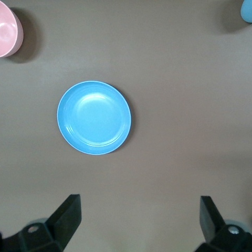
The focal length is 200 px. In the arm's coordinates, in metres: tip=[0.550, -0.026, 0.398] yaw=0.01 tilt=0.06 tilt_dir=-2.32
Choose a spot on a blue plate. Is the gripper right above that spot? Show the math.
Blue plate: pixel (94, 118)
Going straight down, the gripper lands at: (156, 125)
Error right in the picture: about -0.171 m
Error up in the picture: about 0.021 m
Picture right, in the arm's axes = (cos(yaw), sin(yaw)) = (cos(0.01), sin(0.01)) = (1.000, 0.010)
Picture up, in the arm's axes = (-sin(yaw), cos(yaw)) = (-0.010, 1.000)
Move = error right * picture right + error up * picture up = -0.171 * (1.000, 0.010) + 0.021 * (-0.010, 1.000) = (-0.171, 0.019) m
Target = tip + move = (0.550, -0.026) + (-0.171, 0.019) = (0.379, -0.007) m
Length of the move = sqrt((-0.171)^2 + 0.019^2) = 0.172 m
Lined up (within 0.02 m)? 0.172 >= 0.02, so no
